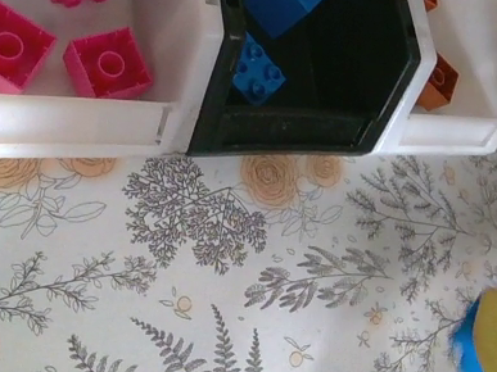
wrist-cam TCP alignment to the pink bricks near column 3, row 48 - Left: 10.1cm, up: 1.1cm.
axial distance tip to the black tray near column 393, row 75 - 19.0cm.
the black tray near column 393, row 75 lateral side relative to the gripper - Right.
the pink bricks near column 3, row 48 ahead of fingertips along the gripper's pointing direction - 14.8cm.
